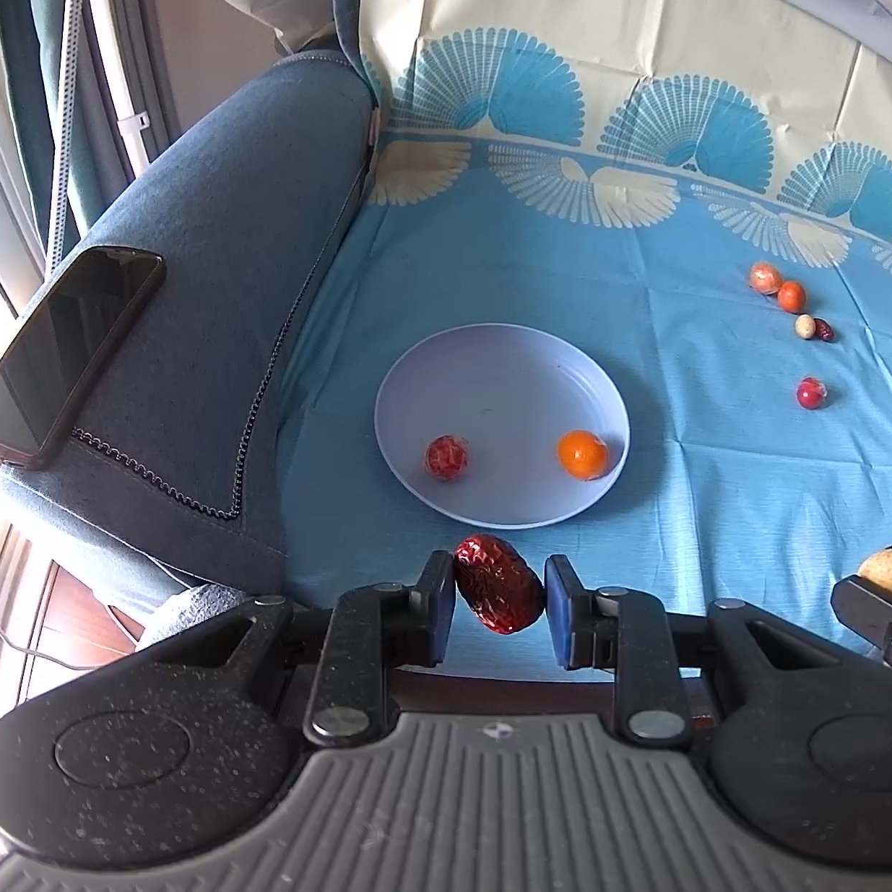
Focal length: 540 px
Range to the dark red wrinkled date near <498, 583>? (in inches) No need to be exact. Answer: It's roughly 5 inches from the lens.
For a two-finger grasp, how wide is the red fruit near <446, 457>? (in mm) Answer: Just about 32 millimetres.
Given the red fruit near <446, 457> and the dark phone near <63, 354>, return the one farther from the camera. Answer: I think the red fruit.
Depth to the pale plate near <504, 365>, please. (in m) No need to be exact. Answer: The camera is 0.47 metres from the pale plate near <504, 365>.
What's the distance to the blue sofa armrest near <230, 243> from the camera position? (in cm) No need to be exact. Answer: Roughly 35 centimetres from the viewpoint.
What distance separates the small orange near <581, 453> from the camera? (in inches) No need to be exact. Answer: Estimated at 16 inches.
